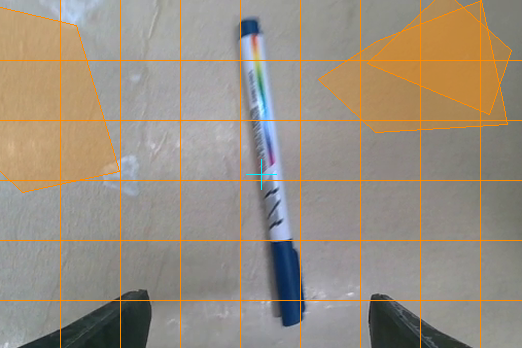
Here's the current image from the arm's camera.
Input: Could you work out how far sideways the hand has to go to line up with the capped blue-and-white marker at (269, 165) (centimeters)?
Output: 0.3 cm to the right.
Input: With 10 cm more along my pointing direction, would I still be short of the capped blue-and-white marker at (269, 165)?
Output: No.
